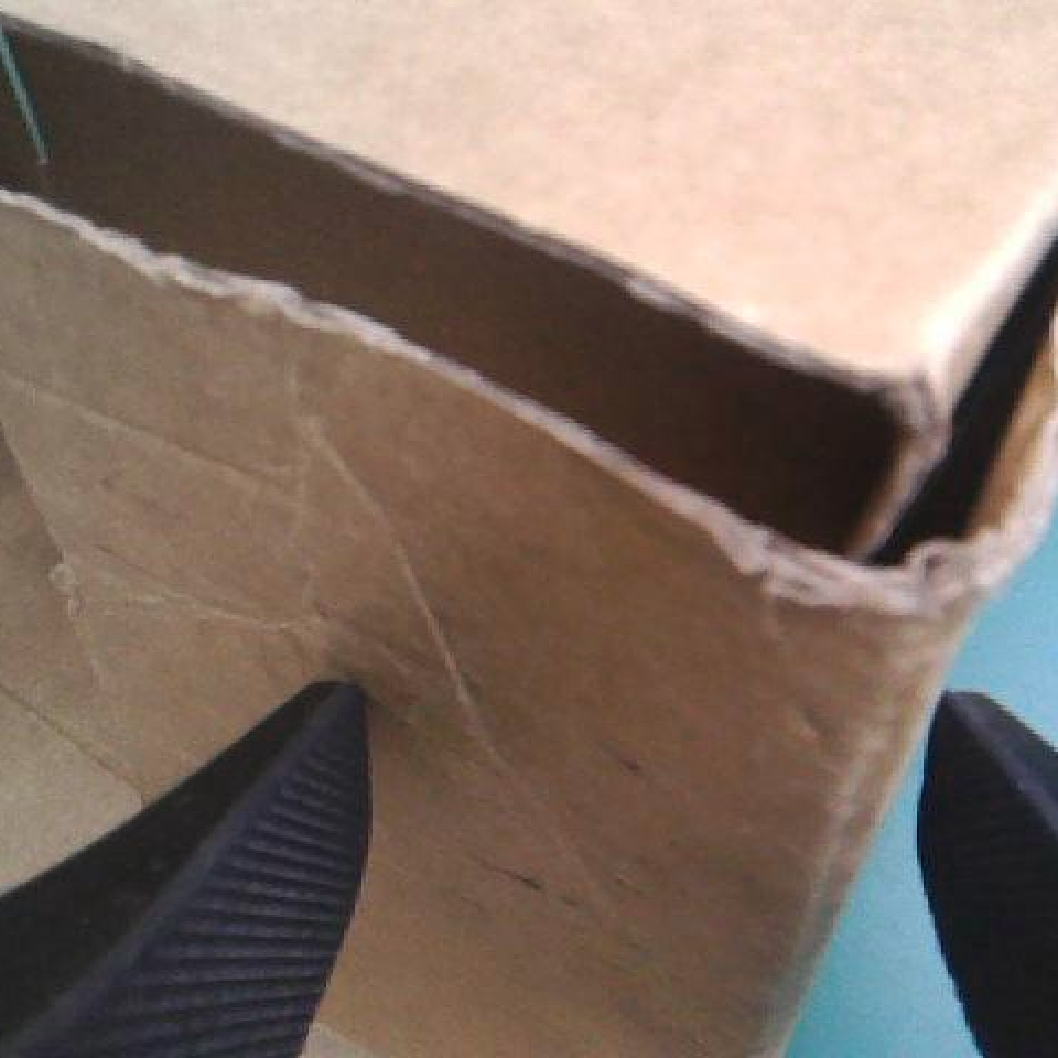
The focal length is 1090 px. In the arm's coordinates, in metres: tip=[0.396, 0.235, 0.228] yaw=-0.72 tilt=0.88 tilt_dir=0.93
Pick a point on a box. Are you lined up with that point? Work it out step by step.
Box: at (351, 413)
Going straight down, the gripper lands at: (646, 764)
Error right in the image ≈ -0.025 m
Error up in the image ≈ 0.021 m
Image right, in the arm's axes = (cos(yaw), sin(yaw)) = (cos(-0.72), sin(-0.72)) = (0.752, -0.659)
Image up, in the arm's axes = (-sin(yaw), cos(yaw)) = (0.659, 0.752)
Move = error right × image right + error up × image up = -0.025 × (0.752, -0.659) + 0.021 × (0.659, 0.752) = (-0.005, 0.032) m
New position = tip + move = (0.396, 0.235) + (-0.005, 0.032) = (0.391, 0.267) m
Distance to move = √((-0.005)² + 0.032²) = 0.032 m
Lined up (within 0.02 m)? 0.032 ≥ 0.02, so no
